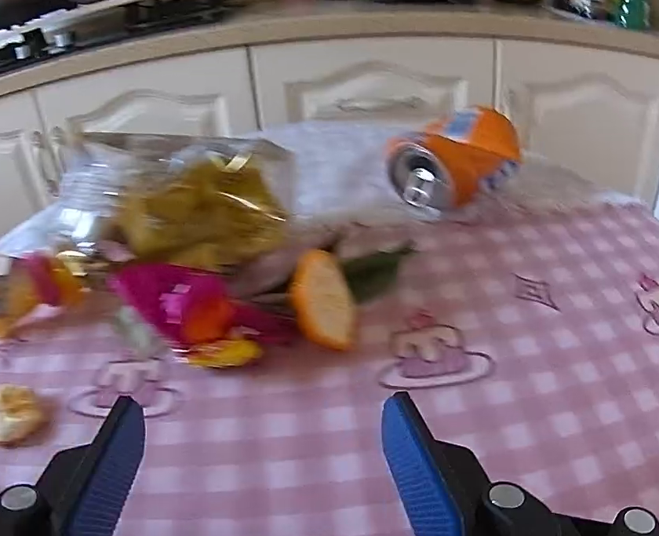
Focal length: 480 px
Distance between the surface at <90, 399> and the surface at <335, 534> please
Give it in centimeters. approximately 13.3 cm
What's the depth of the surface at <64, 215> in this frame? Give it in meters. approximately 0.232 m
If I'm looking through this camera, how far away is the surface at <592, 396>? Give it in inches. approximately 7.7 in
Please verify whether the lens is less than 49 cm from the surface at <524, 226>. yes
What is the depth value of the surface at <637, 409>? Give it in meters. approximately 0.185 m
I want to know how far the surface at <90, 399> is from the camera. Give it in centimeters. approximately 20.7 cm
